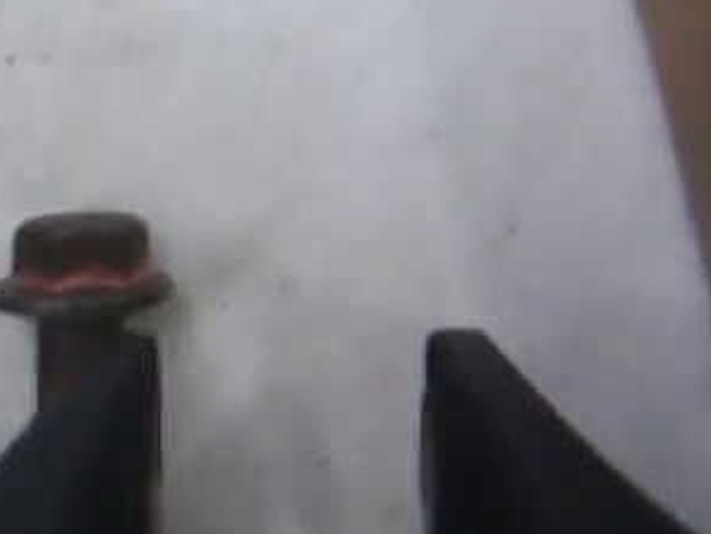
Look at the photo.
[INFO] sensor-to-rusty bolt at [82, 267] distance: 13.0 cm
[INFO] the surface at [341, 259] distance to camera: 15.0 cm
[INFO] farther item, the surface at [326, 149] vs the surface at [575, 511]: The surface at [326, 149]
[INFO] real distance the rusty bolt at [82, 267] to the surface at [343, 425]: 4.1 cm
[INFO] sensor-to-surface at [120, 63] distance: 14.3 cm
